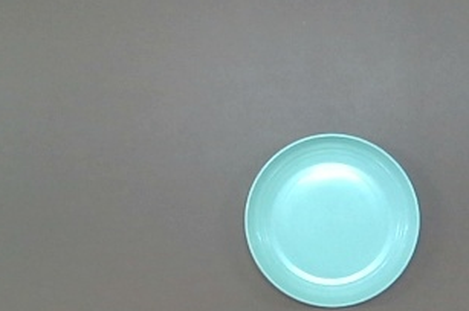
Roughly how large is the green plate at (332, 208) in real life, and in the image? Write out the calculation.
Real size ~ 19.6 cm
Opposite edges: (270, 159), (392, 281)
Apparent size = sqrt((392 - 270)**2 + (281 - 159)**2) = 173 px
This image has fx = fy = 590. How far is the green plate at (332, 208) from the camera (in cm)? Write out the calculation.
Depth = focal length * real size / apparent size = 590 * 19.6 / 173 = 66.8 cm
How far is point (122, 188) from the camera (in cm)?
71.3
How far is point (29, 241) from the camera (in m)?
0.721
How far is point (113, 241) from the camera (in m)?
0.715
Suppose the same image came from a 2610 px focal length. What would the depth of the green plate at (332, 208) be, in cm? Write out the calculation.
Depth = focal length * real size / apparent size = 2610 * 19.6 / 173 = 295.7 cm
